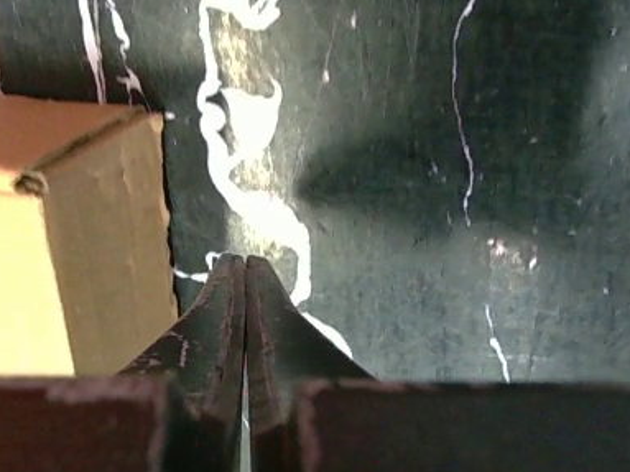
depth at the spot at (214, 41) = 6in.
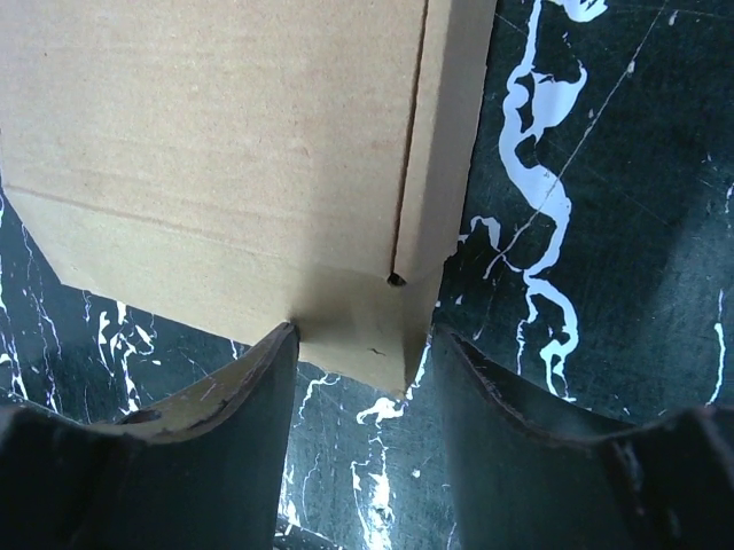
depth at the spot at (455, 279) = 6in.
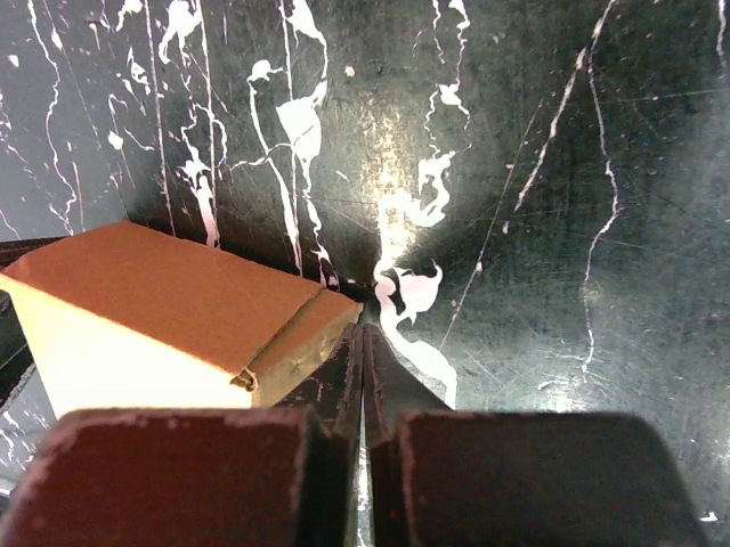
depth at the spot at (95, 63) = 6in.
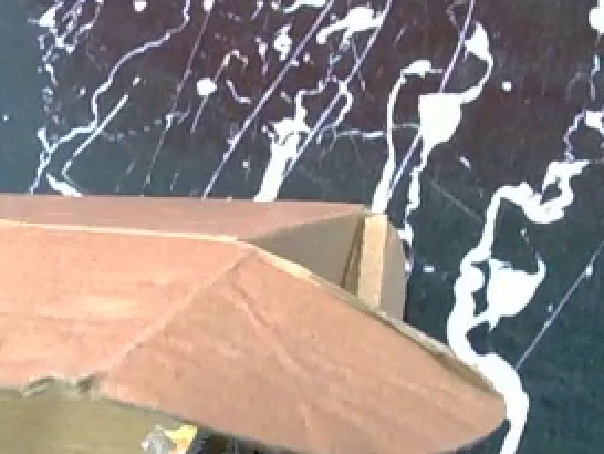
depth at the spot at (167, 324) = 4in.
